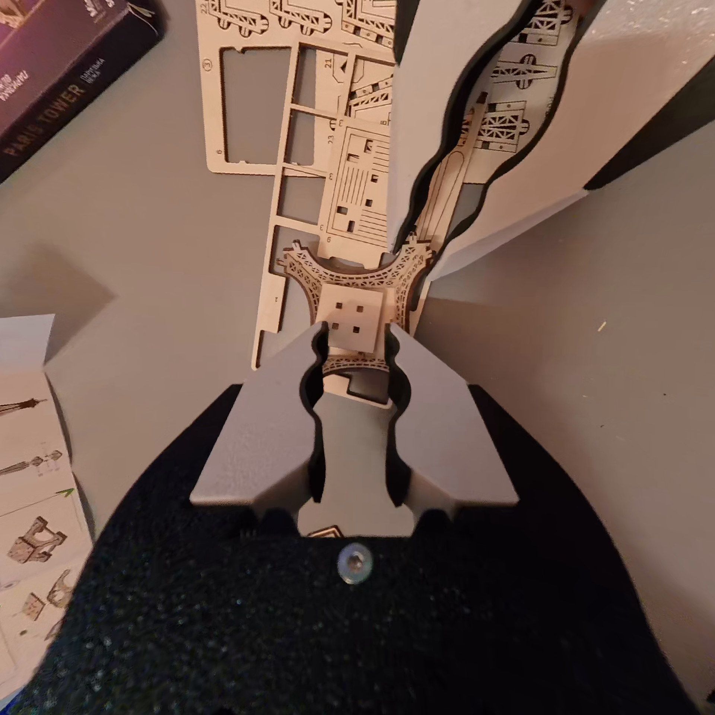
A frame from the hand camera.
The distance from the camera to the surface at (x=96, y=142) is 16 cm.
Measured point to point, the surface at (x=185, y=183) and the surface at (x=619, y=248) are 22 cm apart.
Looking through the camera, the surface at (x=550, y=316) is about 16 cm away.
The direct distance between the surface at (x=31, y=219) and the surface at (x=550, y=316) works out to 31 cm.
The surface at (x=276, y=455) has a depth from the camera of 7 cm.
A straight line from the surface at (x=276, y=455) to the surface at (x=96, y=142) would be 21 cm long.
